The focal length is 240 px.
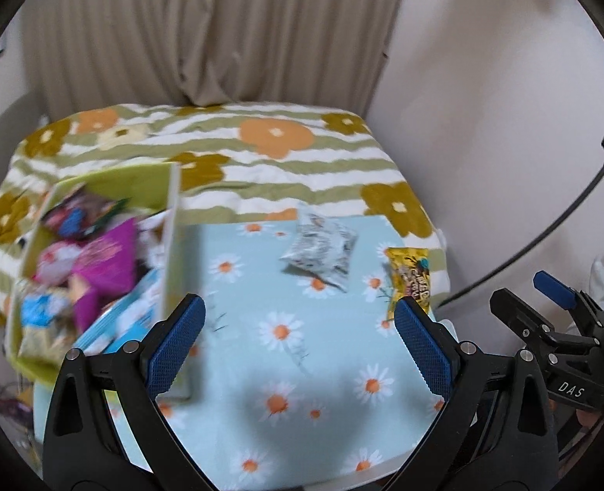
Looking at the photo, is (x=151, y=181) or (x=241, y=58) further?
(x=241, y=58)

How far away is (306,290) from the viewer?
35.7 cm

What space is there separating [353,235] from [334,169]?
0.507 meters

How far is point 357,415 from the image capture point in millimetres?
255

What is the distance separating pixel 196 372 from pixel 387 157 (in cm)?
98.0

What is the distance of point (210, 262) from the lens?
1.165 feet

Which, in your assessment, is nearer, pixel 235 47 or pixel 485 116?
pixel 485 116

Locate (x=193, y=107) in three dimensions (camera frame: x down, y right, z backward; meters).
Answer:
(-0.684, -0.546, -0.967)

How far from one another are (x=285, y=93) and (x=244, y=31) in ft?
1.545

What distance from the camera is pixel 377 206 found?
750 millimetres

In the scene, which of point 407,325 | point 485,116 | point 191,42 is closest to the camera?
point 407,325

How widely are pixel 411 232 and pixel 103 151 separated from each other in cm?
119.7

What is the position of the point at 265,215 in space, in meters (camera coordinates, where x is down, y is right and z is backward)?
(-0.084, -0.104, -0.669)

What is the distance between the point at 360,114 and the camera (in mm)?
1298

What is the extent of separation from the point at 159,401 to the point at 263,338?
0.175m

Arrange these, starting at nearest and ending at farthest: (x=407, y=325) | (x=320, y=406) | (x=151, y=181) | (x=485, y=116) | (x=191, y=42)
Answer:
(x=407, y=325) → (x=320, y=406) → (x=151, y=181) → (x=485, y=116) → (x=191, y=42)

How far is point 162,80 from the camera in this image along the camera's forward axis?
35.93 inches

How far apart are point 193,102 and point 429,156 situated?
115.0 centimetres

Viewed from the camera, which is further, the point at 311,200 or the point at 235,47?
the point at 235,47

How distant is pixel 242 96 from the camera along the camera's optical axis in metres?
1.084

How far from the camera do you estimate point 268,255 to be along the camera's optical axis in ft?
1.249

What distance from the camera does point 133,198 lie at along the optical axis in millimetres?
314

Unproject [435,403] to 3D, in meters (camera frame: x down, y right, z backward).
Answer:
(0.247, 0.204, -0.266)
